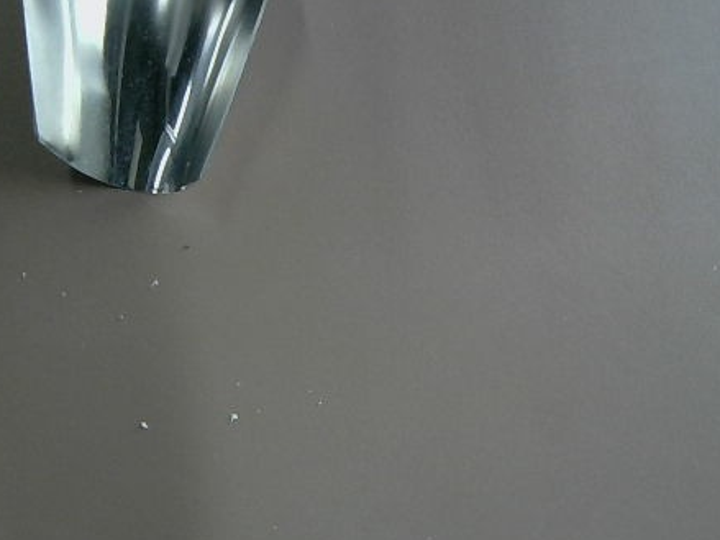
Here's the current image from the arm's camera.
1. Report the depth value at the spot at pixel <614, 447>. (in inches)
13.3 in
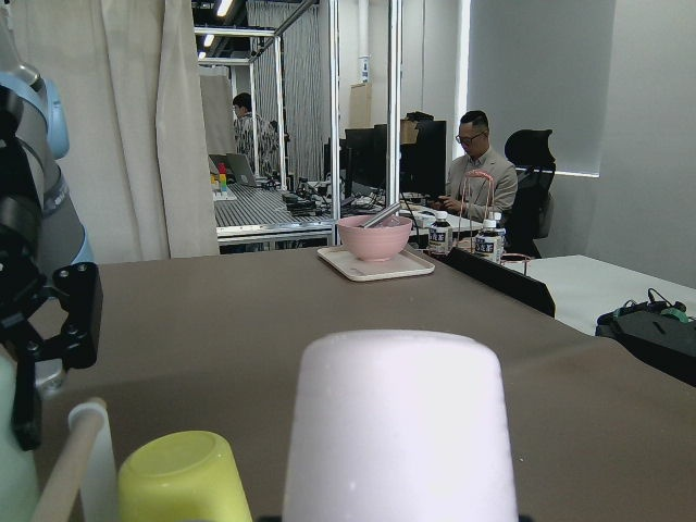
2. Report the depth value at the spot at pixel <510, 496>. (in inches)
5.0 in
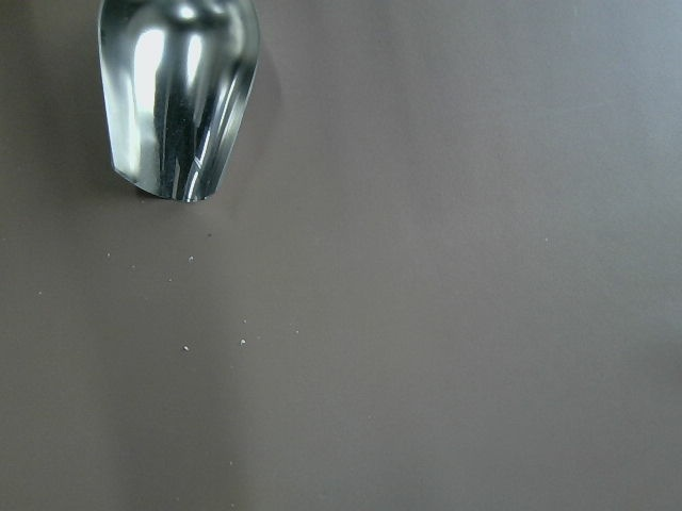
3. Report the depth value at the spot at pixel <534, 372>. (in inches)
13.7 in
